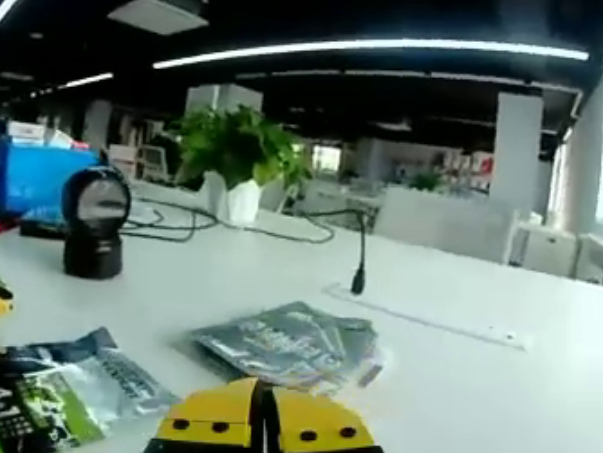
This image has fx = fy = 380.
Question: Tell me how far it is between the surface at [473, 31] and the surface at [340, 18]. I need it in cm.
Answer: 146.1 centimetres

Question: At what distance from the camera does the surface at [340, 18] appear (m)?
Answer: 3.693 metres

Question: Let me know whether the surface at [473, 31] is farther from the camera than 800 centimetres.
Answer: No

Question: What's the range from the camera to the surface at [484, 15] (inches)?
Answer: 117.0 inches

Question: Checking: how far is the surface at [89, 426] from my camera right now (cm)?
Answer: 17.7 centimetres

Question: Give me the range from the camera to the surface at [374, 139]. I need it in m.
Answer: 5.287 metres

